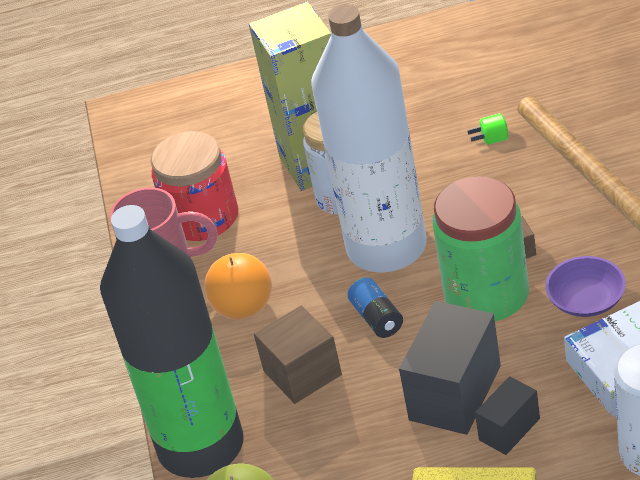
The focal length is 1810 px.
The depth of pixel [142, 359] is 165 centimetres.
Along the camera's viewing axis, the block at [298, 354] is 178 centimetres out.
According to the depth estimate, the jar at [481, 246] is 176 centimetres from the camera.
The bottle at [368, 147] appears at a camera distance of 180 centimetres.
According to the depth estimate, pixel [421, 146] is 205 centimetres from the camera.
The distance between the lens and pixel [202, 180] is 194 centimetres.
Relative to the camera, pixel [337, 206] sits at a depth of 189 centimetres.
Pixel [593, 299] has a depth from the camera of 184 centimetres.
